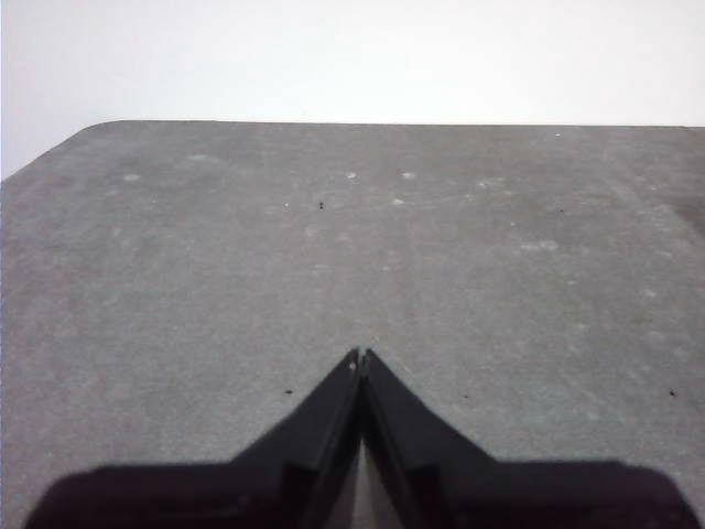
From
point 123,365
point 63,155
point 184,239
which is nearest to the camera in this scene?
point 123,365

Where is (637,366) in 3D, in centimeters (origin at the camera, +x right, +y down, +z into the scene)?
(16.7, 6.1, 30.3)

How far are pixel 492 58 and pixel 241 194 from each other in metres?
0.407

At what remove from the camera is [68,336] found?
0.318 metres

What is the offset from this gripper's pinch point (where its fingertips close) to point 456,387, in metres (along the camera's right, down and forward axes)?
(0.055, 0.043, 0.153)

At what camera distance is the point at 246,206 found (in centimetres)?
48.6

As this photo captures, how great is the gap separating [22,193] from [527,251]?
1.604ft

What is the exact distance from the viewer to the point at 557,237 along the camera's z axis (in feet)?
1.450

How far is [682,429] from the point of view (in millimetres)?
263

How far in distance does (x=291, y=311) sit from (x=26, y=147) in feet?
2.062

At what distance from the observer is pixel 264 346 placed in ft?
1.027

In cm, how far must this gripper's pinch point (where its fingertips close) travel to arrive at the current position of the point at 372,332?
19.5

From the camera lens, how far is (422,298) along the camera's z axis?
361 millimetres

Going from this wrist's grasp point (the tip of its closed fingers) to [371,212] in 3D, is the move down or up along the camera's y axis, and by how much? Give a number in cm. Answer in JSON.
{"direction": "up", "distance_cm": 7.8}

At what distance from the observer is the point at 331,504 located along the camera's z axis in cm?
8.4

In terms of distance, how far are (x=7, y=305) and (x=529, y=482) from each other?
1.282ft

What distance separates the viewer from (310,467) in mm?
71

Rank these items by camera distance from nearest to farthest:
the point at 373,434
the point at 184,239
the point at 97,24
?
the point at 373,434, the point at 184,239, the point at 97,24

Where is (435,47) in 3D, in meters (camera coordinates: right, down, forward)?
(0.101, -0.294, 0.679)

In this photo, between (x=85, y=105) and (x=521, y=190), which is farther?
(x=85, y=105)

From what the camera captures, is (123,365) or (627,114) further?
(627,114)

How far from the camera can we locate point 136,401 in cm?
27.4

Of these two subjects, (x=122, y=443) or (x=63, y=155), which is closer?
(x=122, y=443)

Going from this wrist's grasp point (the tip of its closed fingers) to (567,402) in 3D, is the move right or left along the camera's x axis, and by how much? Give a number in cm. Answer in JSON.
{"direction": "right", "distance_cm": 11.4}

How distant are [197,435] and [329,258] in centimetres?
18.7

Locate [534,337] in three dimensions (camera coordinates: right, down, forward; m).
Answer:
(0.112, 0.047, 0.324)

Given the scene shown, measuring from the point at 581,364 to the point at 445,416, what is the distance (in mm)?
98
